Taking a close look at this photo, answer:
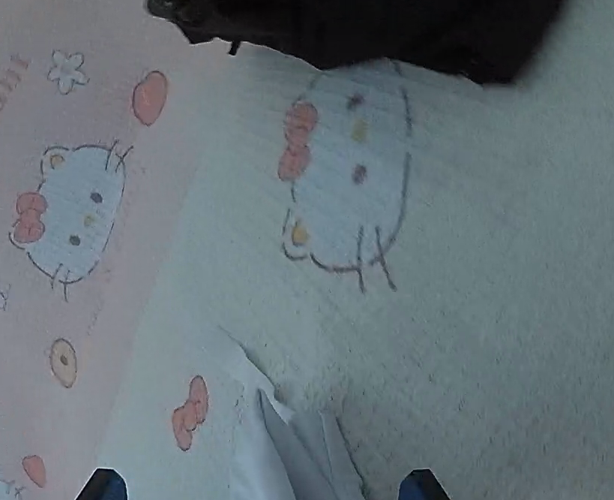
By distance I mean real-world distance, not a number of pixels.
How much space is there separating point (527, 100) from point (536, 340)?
0.09 m

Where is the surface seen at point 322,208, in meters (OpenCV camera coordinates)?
(0.008, -0.020, 0.224)

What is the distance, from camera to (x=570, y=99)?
135 millimetres

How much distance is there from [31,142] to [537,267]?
1.874 feet

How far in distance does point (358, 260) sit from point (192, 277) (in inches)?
6.39

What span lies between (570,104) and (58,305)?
23.26 inches

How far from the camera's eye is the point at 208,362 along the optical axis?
0.27 m

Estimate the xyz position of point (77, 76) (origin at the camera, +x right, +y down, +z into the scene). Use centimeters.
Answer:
(-27.2, -22.8, 49.1)

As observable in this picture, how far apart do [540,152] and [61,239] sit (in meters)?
0.55

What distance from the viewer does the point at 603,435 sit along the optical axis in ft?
0.33

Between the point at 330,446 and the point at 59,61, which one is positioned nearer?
the point at 330,446

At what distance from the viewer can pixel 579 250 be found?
0.405 feet

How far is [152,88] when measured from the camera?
1.628ft

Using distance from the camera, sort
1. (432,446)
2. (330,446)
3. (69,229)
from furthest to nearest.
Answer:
(69,229)
(330,446)
(432,446)

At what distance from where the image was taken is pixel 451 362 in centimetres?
14.9

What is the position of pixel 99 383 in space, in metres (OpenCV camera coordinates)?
(-0.224, 0.137, 0.442)

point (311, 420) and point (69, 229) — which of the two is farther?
point (69, 229)

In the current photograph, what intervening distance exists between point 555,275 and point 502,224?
0.03 metres

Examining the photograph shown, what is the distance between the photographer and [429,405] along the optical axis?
15.0 cm

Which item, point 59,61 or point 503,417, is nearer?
point 503,417

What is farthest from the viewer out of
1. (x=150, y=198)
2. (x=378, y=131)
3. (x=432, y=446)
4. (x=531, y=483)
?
(x=150, y=198)

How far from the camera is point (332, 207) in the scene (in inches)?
8.63

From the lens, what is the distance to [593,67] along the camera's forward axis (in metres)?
0.13
